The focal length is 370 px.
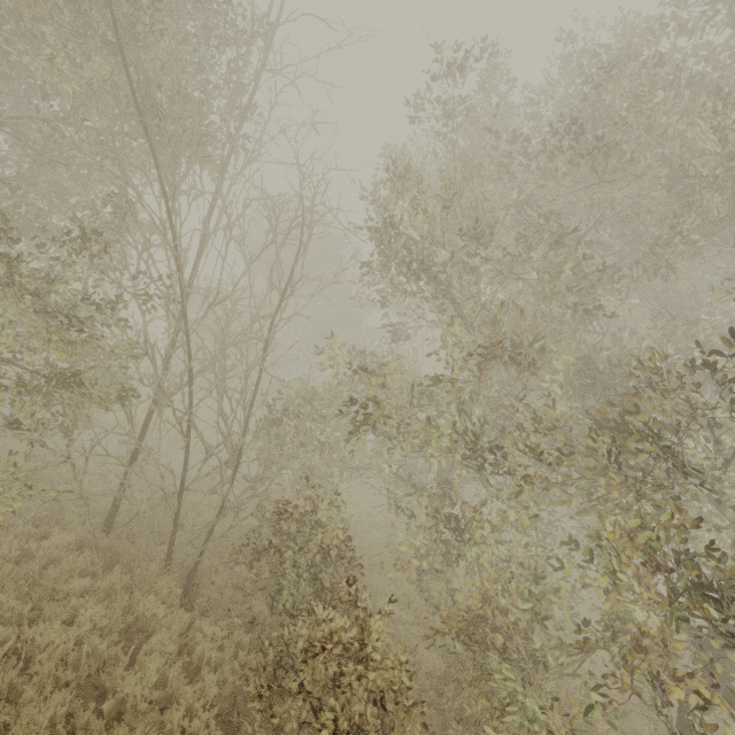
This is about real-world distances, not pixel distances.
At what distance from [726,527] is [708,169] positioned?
18.8ft

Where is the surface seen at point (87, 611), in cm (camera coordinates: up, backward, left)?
(-366, -551, 419)

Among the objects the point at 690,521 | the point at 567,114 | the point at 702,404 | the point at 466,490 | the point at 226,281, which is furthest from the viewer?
the point at 226,281

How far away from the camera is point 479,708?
5.89 meters

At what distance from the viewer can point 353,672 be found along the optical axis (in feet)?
15.0

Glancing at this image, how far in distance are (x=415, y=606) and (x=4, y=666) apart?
26.3 ft

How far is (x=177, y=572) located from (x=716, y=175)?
1093 centimetres

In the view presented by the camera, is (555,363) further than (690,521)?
Yes

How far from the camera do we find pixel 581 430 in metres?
8.45

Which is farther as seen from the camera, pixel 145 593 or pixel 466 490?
pixel 466 490

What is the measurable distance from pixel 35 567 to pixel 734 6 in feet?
51.6

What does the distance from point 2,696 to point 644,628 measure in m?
7.74

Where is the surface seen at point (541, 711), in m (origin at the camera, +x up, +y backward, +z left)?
(-4.12, -4.40, -2.08)

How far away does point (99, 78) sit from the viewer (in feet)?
18.2

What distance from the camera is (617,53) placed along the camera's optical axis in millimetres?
7906

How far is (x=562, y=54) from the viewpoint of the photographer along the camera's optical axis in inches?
404

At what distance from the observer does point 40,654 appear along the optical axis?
16.5 feet

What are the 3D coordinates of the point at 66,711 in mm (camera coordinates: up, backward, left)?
(-4098, -4379, 3592)

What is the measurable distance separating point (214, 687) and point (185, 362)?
4.78 metres

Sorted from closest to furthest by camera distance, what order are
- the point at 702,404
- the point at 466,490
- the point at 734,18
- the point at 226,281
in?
1. the point at 702,404
2. the point at 734,18
3. the point at 466,490
4. the point at 226,281

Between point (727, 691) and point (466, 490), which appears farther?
point (466, 490)

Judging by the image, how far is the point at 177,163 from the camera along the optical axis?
19.5 ft

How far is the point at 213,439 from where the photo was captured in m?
16.7
